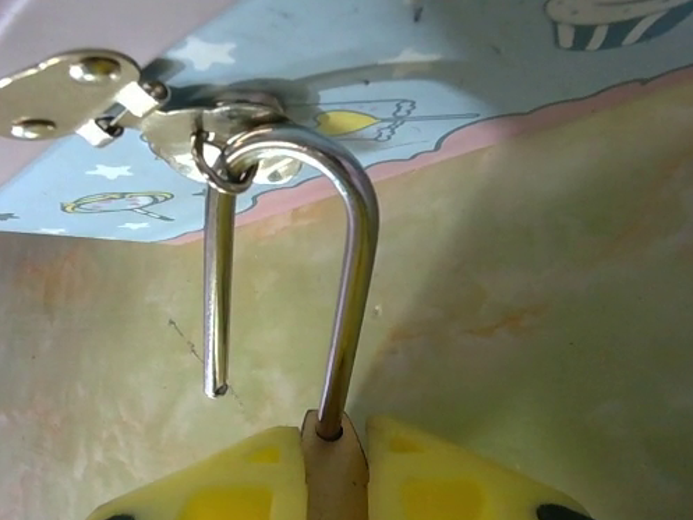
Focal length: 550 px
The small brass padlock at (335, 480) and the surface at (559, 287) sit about 4.6 cm from each other.
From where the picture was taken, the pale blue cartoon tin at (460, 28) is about 6.1 cm away.
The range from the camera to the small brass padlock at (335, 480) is 8.4 cm.
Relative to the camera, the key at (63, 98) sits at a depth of 5.2 cm.
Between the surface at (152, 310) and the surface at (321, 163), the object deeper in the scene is the surface at (152, 310).
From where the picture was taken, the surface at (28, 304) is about 22.7 cm away.
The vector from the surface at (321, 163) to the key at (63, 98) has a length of 3.0 cm.
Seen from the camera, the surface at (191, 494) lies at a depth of 7.1 cm.
